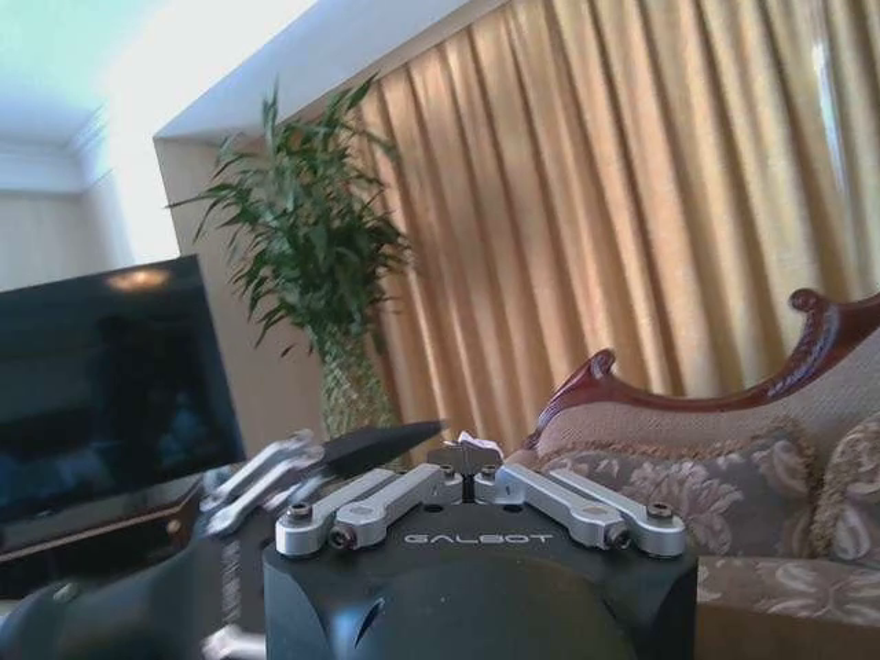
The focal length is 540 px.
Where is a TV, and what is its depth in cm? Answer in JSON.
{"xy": [117, 404], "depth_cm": 220.8}
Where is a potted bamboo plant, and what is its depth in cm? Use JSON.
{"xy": [316, 248], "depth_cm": 204.7}
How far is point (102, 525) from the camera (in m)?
2.116
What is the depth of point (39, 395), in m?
2.121
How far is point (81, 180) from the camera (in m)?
2.975
